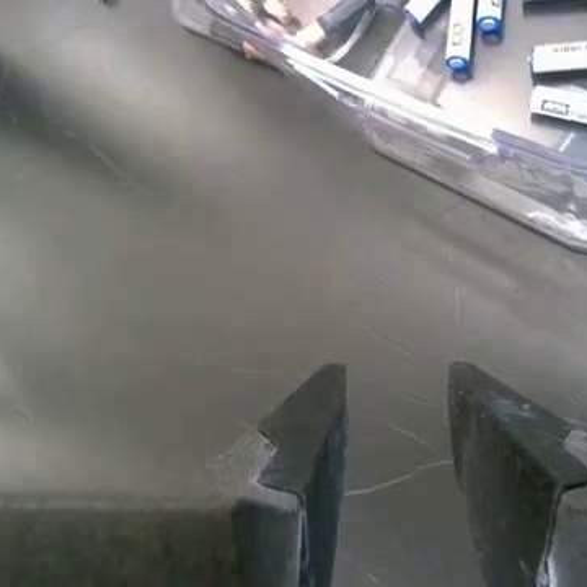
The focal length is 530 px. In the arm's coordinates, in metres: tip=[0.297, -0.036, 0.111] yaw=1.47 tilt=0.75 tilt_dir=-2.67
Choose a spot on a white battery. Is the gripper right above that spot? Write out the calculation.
White battery: pixel (569, 105)
Where the gripper would land: (503, 408)
Offset right in the image: about 0.036 m
Offset up in the image: about 0.116 m
Image right, in the arm's axes = (cos(yaw), sin(yaw)) = (cos(1.47), sin(1.47)) = (0.101, 0.995)
Image up, in the arm's axes = (-sin(yaw), cos(yaw)) = (-0.995, 0.101)
Move = offset right * image right + offset up * image up = 0.036 * (0.101, 0.995) + 0.116 * (-0.995, 0.101) = (-0.112, 0.048) m
New position = tip + move = (0.297, -0.036) + (-0.112, 0.048) = (0.185, 0.012) m
Distance to move = sqrt((-0.112)^2 + 0.048^2) = 0.122 m
Lined up (within 0.02 m)? 0.122 >= 0.02, so no
